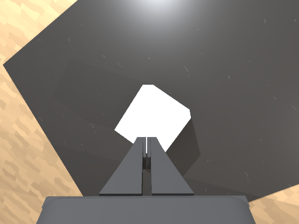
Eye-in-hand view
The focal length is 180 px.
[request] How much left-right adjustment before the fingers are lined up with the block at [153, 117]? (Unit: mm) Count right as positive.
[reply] 7
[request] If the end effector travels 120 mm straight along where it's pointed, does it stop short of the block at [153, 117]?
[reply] No.
